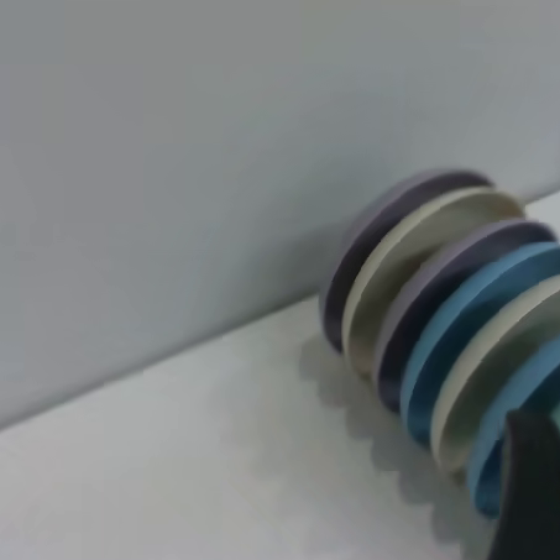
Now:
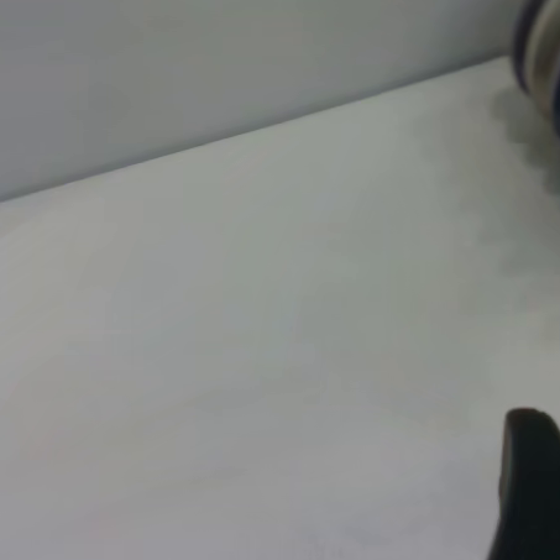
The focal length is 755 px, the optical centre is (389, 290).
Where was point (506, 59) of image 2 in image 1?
[316, 301]
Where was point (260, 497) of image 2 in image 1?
out of view
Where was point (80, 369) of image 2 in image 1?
out of view
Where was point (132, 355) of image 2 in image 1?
out of view
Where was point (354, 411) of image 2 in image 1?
out of view
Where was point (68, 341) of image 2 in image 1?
out of view
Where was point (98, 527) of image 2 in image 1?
out of view
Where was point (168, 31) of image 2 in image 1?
out of view
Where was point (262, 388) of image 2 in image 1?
out of view
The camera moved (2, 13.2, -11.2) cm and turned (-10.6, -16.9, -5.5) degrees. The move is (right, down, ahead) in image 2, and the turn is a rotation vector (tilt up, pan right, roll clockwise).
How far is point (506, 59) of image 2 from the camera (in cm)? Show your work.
Match in image 1: (316, 301)
Lens distortion: small
Corrected for the turn = (316, 301) rotated by (10.6, 16.9, 5.5) degrees = (548, 162)
Shift in y = 162 - 59 = 103 px
Pixels from centre = 162 - 290 = -128 px
Depth = (focal length * move down - pixels from centre * move ahead) / shift = (755 * 13.2 - (-128) * (-11.2)) / 103 = (9966 - 1433.6) / 103 = 8532.4 / 103 = 82.8 cm
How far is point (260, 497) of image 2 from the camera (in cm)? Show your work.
Match in image 1: out of view, so can't triangulate
Estimated depth ~ 55.5 cm
